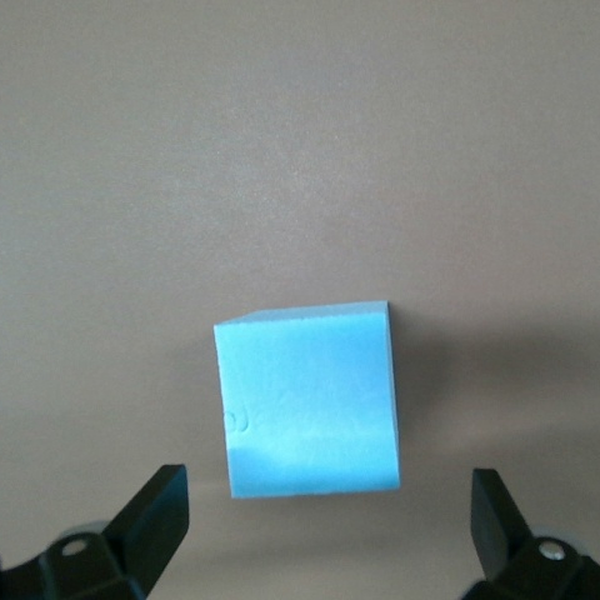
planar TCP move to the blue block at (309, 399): Left 0.8 centimetres and up 2.8 centimetres
